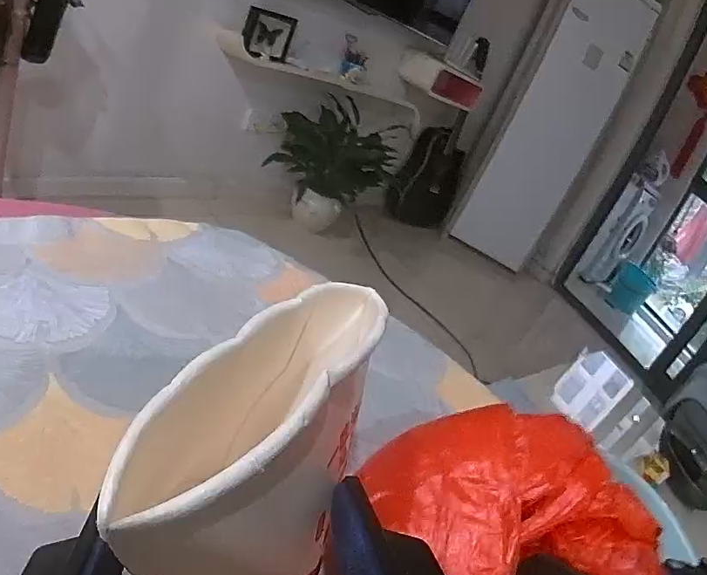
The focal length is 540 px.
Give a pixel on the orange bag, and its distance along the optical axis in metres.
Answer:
(506, 483), 0.145 metres

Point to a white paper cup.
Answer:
(243, 467)

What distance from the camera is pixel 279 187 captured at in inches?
84.44

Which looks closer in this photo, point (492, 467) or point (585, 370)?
point (492, 467)

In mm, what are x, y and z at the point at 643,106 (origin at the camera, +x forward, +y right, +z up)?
(2591, 1675, 1041)

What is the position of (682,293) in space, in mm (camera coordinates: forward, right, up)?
(3748, 2680, 54)

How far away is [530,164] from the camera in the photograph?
258.4 cm

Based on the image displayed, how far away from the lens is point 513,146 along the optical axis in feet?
8.357

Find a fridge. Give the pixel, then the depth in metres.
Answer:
(556, 116), 2.448 metres

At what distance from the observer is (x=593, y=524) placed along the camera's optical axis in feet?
0.473

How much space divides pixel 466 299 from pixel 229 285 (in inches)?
84.97

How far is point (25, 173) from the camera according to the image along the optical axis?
145.4 cm

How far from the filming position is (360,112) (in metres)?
2.208

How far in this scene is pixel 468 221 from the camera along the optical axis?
109.06 inches

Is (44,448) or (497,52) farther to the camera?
(497,52)

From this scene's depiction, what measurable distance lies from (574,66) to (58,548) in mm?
2765

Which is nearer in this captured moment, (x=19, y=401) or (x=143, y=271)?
(x=19, y=401)

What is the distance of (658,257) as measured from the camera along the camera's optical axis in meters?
3.977

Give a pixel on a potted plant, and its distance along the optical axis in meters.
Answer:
[330, 154], 1.932 meters

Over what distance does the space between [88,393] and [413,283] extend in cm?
206.2

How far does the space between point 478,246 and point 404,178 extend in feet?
1.805
